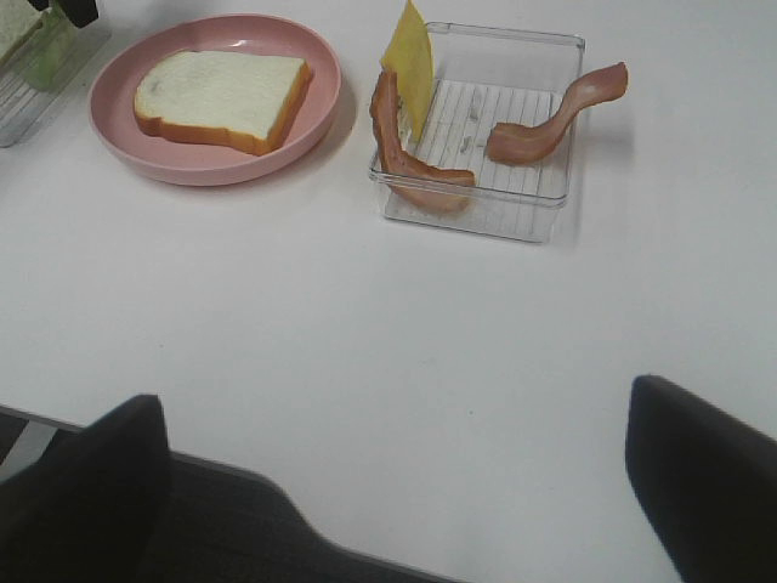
How far do I need to slide sideways to line up with the bread slice at 222,97?
Around 4.9 inches to the left.

Is the plate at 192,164 at a distance of less than 9.9 inches from the tips of the gripper fingers? True or false?
false

How far does the TCP still need to travel forward to reach the level of the bread slice at 222,97?
16.0 inches forward.

quick one: wrist camera frame, up or down for the fingers to point at the bread slice at 222,97
Up, in the image.

